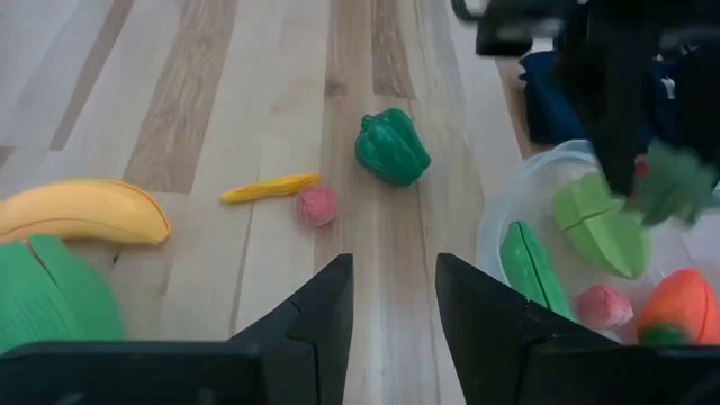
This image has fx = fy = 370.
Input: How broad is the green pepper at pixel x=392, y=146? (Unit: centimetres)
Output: About 4.4 centimetres
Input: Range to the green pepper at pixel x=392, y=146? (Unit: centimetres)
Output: About 25.1 centimetres
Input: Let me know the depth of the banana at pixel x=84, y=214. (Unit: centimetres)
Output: About 20.3 centimetres
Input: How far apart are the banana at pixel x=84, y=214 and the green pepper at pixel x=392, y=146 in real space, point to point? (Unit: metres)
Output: About 0.187 metres
